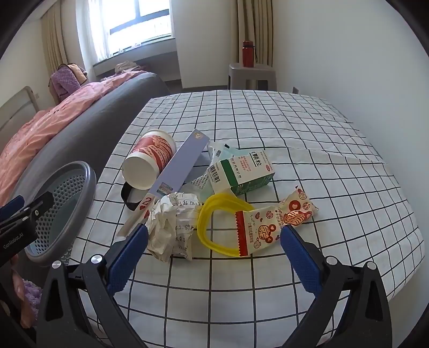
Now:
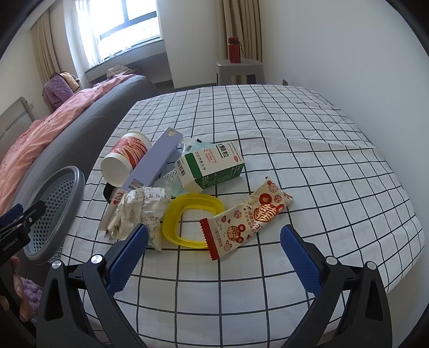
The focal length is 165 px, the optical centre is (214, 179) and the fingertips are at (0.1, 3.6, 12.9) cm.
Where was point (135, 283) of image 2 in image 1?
[163, 294]
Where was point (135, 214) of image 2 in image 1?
[170, 223]
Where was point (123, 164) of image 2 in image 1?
[150, 165]
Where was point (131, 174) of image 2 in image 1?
[159, 177]
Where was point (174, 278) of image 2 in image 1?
[206, 288]
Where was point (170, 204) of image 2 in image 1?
[202, 211]
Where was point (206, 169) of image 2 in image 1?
[242, 177]
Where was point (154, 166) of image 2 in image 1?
[183, 170]
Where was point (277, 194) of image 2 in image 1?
[306, 201]
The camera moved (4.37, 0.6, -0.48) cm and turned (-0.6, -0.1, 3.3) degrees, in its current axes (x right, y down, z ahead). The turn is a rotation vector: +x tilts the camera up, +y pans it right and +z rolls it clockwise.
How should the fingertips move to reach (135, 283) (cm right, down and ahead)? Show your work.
In image 1: (163, 294)
Lens distortion: too large to triangulate
Depth by eye ≈ 15.0 cm
Right of the camera ≈ -9.3 cm
Down from the camera ≈ 12.3 cm
Offset = (right, down, depth) - fingertips = (-9.3, 12.3, 15.0) - (0.1, 3.6, 12.9) = (-9.4, 8.7, 2.1) cm
Between the fingers? no
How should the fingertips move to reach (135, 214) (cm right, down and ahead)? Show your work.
In image 1: (170, 223)
Lens distortion: too large to triangulate
Depth by eye ≈ 15.6 cm
Right of the camera ≈ -8.3 cm
Down from the camera ≈ 3.7 cm
Offset = (right, down, depth) - fingertips = (-8.3, 3.7, 15.6) - (0.1, 3.6, 12.9) = (-8.4, 0.1, 2.7) cm
Between the fingers? no
